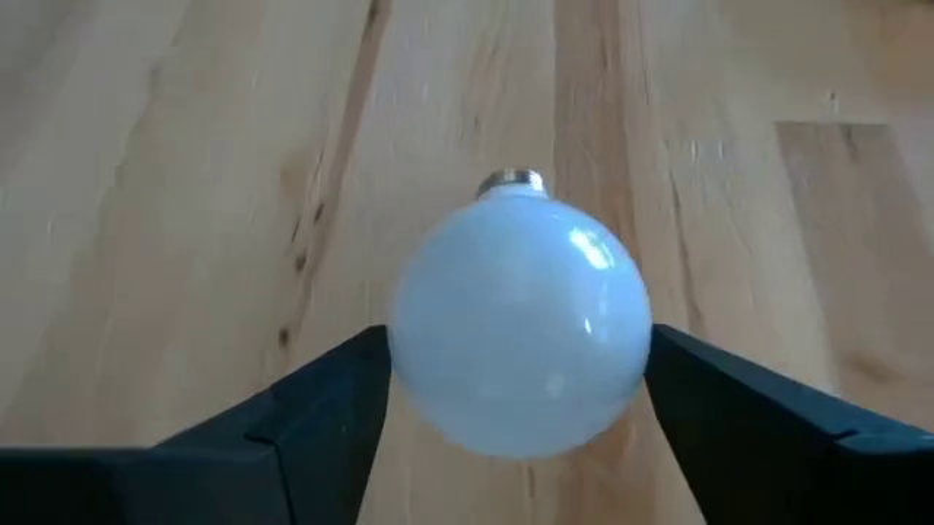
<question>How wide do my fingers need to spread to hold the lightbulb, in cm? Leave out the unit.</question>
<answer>5.2</answer>
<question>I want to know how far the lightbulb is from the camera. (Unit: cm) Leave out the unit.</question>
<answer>8.7</answer>
